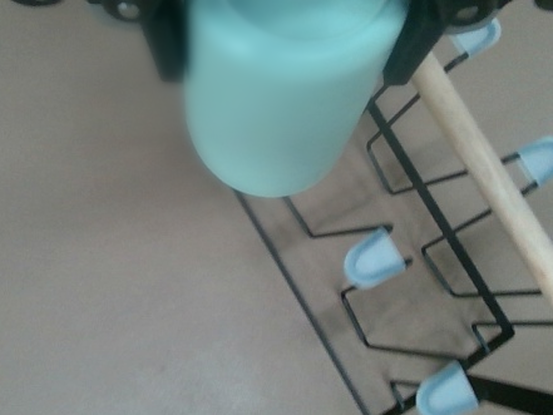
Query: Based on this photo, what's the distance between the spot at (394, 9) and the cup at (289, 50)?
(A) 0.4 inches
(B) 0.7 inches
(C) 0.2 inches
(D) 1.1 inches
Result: D
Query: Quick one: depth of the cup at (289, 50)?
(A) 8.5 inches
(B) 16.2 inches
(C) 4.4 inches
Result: C
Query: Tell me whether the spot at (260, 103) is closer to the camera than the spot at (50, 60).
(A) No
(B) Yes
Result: B
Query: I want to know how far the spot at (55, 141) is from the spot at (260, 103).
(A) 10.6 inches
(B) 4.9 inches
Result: A
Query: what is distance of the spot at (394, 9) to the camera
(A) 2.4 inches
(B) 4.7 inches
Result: B
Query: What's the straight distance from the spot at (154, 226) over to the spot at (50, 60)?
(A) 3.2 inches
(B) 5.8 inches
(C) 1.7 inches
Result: B
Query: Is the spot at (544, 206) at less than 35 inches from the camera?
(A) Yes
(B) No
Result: A
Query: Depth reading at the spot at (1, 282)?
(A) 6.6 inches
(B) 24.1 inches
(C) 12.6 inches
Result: C
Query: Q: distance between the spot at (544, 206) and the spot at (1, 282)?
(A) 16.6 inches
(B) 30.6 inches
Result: A
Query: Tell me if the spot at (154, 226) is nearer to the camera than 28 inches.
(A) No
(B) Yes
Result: B
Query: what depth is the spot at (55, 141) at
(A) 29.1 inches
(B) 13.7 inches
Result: B
